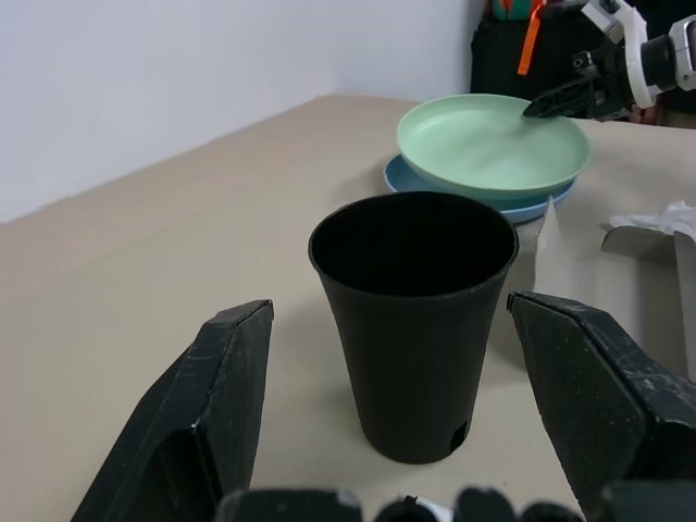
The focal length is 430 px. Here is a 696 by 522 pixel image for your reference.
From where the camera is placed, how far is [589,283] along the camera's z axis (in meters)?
0.295

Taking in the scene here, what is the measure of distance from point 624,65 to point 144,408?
1.427 ft

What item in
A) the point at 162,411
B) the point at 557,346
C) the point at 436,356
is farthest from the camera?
the point at 436,356

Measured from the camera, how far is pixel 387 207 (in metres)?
0.203

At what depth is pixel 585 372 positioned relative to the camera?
72 mm

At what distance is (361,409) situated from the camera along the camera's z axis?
0.202 m

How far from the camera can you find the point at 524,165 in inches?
16.41

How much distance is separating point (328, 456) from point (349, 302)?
96 mm

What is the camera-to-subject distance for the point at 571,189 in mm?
384

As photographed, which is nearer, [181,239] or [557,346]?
[557,346]

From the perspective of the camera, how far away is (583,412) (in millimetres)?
73

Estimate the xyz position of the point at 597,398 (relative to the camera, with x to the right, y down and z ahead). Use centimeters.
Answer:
(4.0, 2.2, 6.9)

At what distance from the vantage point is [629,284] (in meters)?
0.293

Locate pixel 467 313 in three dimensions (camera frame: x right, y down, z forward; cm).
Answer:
(4.2, 1.8, 15.3)

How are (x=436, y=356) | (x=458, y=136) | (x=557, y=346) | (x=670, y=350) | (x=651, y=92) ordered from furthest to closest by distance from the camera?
(x=458, y=136)
(x=651, y=92)
(x=670, y=350)
(x=436, y=356)
(x=557, y=346)

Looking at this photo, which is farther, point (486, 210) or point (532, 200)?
point (532, 200)

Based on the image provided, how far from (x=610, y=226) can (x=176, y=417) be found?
1.225 feet

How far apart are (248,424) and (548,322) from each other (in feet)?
0.202

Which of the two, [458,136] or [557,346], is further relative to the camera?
[458,136]

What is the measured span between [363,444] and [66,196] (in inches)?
21.39

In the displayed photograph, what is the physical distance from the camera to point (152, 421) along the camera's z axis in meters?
0.060

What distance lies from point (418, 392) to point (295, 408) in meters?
0.080

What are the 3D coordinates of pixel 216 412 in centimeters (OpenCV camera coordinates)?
(-2.0, 2.2, 6.4)
